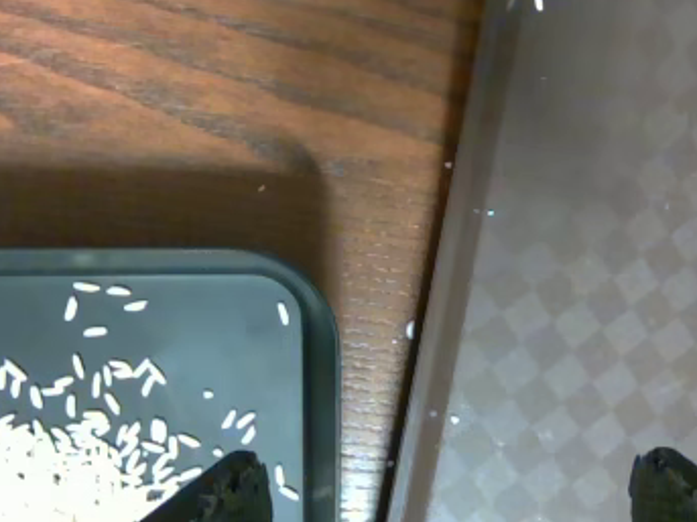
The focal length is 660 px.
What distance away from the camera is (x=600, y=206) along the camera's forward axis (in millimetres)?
208

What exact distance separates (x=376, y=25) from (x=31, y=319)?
5.24 inches

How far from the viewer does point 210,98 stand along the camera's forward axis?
204 millimetres

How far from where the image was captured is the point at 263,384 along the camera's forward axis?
8.14 inches

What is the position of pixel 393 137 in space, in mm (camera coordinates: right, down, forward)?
(15, -39, 207)

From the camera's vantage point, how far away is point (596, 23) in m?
0.205

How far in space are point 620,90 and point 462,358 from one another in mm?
103

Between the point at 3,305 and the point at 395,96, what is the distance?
129 mm

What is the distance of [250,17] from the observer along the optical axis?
20.3 centimetres

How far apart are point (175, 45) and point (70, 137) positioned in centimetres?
4.0

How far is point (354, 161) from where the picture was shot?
0.207 meters

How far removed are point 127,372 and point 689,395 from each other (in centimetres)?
18.2

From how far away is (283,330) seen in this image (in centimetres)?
20.6

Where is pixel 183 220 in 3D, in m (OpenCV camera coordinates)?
(-0.048, -0.012, 0.206)

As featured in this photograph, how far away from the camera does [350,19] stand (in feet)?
0.670

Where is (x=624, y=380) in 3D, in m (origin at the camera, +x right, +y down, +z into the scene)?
(0.093, 0.041, 0.212)

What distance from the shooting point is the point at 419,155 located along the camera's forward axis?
0.208 m

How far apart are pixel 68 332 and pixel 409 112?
0.120m
